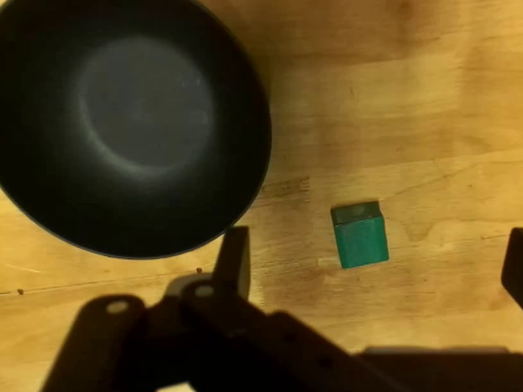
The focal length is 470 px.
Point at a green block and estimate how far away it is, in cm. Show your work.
Location: (360, 241)
Edges: (355, 203), (365, 265)
Size in the image = √((365 - 355)² + (265 - 203)²) = 63 px
Physical size ≈ 4.9 cm
Depth = focal length · physical size / size in the image = 470 · 4.9 / 63 = 36.6 cm
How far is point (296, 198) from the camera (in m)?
0.368
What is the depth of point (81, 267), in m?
0.390
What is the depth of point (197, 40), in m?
0.298
